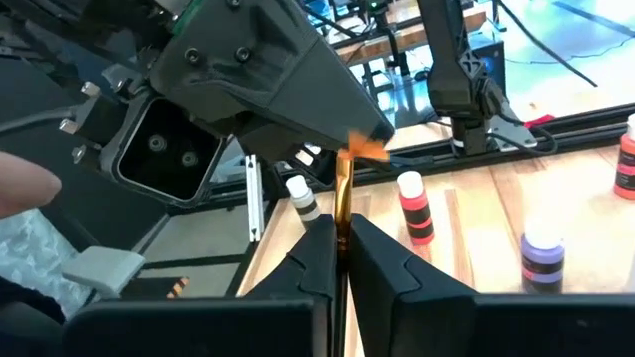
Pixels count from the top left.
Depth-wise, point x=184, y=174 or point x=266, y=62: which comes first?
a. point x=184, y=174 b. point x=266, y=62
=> b.
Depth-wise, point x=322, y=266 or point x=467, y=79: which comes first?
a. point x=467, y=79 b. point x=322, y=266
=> b.
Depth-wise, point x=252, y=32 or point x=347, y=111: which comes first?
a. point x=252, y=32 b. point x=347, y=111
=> b.
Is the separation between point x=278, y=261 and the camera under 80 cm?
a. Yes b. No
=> a.
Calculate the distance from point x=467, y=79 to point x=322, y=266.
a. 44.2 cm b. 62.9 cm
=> a.
